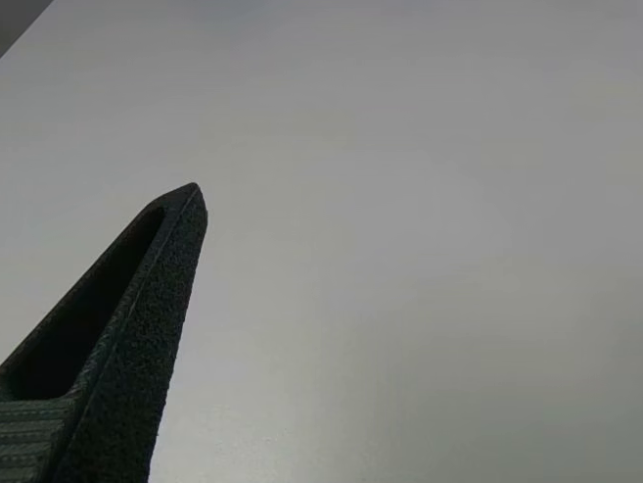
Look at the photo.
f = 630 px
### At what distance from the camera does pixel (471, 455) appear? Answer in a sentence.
Measured from the camera, pixel (471, 455) is 8.6 in away.

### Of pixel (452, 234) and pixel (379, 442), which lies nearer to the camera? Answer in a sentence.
From the camera's viewpoint, the closer of pixel (452, 234) and pixel (379, 442) is pixel (379, 442).

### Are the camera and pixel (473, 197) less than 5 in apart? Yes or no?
No.

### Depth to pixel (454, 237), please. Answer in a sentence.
Looking through the camera, pixel (454, 237) is about 11.4 in away.

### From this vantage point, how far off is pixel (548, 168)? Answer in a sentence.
The distance between the camera and pixel (548, 168) comes out to 12.3 in.

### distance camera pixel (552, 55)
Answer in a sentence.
The distance between the lens and pixel (552, 55) is 15.0 in.

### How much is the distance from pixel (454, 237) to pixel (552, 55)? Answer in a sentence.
The straight-line distance between pixel (454, 237) and pixel (552, 55) is 6.7 in.

